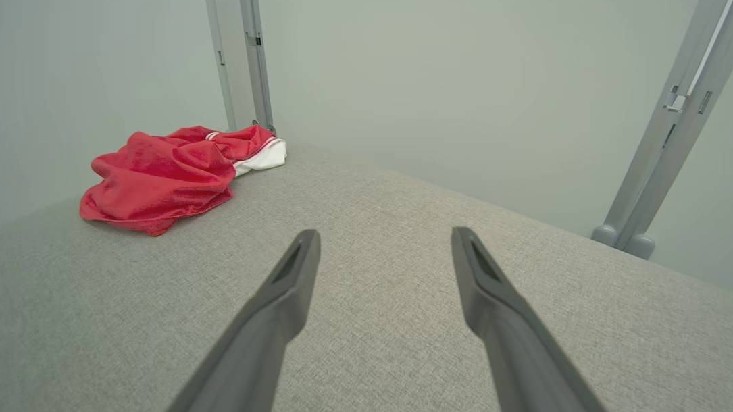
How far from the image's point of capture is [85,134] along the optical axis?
0.68 metres

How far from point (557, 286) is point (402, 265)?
0.436 feet

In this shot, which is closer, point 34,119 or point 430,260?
point 430,260

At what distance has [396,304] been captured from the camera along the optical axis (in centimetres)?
25.3

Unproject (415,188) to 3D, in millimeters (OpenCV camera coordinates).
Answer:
(64, -22, 430)

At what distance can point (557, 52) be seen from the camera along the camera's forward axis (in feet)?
1.84

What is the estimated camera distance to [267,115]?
39.85 inches

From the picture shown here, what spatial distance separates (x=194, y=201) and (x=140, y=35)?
595mm

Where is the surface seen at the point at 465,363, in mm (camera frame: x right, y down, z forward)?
(64, 102, 212)

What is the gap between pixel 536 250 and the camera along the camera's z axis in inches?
12.82

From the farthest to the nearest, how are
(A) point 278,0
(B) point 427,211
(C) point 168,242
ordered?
(A) point 278,0
(B) point 427,211
(C) point 168,242

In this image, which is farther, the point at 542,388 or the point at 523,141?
the point at 523,141

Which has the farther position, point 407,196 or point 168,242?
point 407,196

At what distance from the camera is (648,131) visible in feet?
1.73

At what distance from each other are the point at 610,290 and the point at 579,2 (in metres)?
0.48

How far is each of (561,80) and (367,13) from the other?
16.66 inches

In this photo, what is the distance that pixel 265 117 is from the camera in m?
1.01

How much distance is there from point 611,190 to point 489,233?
0.40 m

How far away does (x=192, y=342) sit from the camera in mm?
228

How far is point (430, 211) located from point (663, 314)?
0.22 meters

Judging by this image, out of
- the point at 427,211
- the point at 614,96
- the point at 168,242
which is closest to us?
the point at 168,242

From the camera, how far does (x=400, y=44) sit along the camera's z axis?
71.0cm

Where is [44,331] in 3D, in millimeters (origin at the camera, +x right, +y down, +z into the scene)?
(-235, 92, 234)
